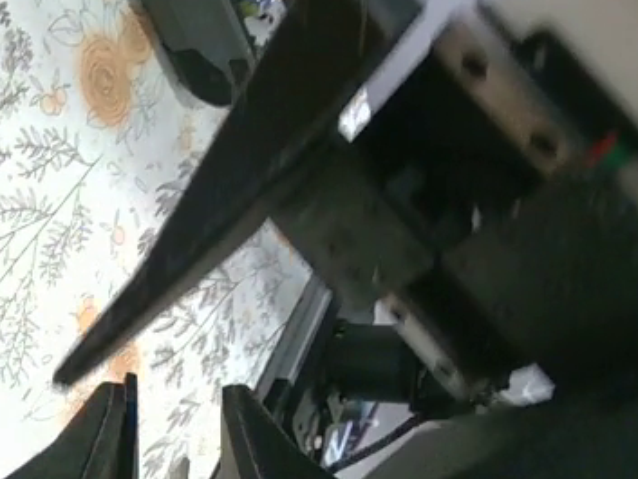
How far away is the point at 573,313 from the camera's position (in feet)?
0.555

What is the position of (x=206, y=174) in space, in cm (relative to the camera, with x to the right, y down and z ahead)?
(-2.6, -1.4, 17.3)

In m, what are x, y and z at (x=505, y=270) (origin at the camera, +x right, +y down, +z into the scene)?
(0.039, 0.007, 0.175)

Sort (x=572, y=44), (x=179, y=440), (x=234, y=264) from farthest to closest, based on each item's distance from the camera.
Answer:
(x=234, y=264)
(x=179, y=440)
(x=572, y=44)

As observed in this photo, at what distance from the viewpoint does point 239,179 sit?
0.558 feet

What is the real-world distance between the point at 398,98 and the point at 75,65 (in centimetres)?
22.0

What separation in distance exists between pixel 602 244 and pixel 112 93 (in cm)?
28.9

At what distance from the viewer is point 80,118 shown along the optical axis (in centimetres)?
36.1

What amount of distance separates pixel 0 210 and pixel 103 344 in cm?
15.5

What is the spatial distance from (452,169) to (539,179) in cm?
2.0

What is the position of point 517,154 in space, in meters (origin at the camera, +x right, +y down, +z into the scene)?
(0.042, -0.018, 0.181)

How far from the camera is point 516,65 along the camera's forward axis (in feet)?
0.521

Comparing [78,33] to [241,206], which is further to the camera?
[78,33]

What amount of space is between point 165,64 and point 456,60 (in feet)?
0.984

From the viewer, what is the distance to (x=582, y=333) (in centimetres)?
17.0

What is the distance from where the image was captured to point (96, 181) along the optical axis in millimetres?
371

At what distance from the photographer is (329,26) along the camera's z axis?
0.498 feet

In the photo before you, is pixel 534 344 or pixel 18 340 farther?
pixel 18 340

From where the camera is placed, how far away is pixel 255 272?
53.0 centimetres

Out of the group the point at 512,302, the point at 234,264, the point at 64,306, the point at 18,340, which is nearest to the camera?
the point at 512,302

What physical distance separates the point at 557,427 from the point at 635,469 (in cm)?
1.5

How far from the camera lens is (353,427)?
648 millimetres

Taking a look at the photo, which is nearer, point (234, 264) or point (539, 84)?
point (539, 84)
